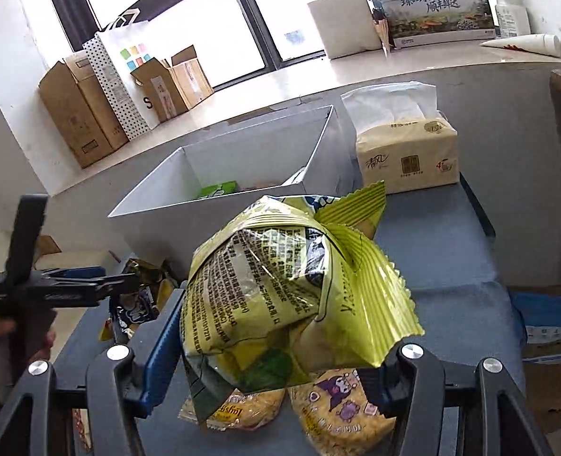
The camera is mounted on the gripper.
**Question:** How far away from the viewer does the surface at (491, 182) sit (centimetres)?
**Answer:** It's 43.9 cm away.

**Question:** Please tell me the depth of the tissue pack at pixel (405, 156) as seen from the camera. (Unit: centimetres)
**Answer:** I'd estimate 32.9 cm.

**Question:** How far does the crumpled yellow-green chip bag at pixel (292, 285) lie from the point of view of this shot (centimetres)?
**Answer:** That's 8.3 cm.

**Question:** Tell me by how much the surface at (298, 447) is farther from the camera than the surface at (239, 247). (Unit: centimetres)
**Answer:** That's about 7.8 cm.

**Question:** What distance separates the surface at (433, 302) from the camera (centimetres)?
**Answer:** 23.0 cm.

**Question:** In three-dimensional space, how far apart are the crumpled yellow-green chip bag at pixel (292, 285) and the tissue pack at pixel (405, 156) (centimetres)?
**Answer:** About 30.7 cm.

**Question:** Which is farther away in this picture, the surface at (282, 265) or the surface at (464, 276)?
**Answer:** My answer is the surface at (464, 276).

